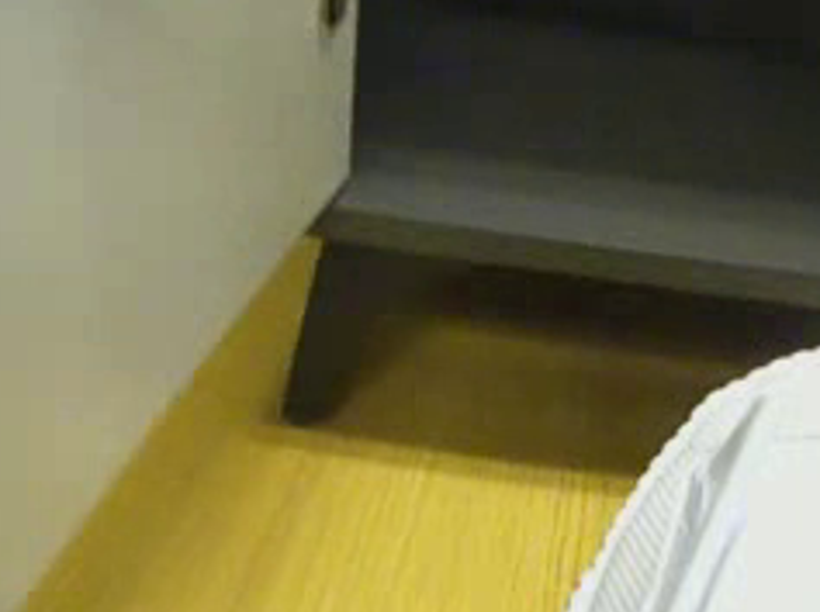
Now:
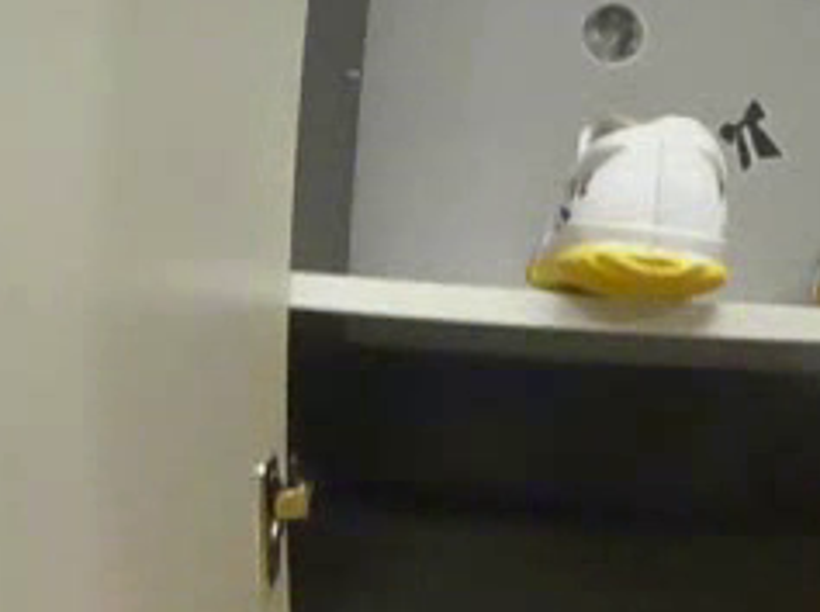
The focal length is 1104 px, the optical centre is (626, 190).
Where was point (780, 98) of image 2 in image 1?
out of view
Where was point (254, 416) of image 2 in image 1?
out of view
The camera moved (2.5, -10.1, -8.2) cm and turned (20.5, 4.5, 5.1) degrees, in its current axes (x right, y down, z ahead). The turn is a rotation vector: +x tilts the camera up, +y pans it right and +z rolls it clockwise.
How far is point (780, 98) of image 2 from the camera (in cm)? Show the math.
In image 1: out of view, so can't triangulate
Estimated depth ≈ 70.1 cm
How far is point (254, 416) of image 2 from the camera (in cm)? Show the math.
In image 1: out of view, so can't triangulate
Estimated depth ≈ 39.0 cm
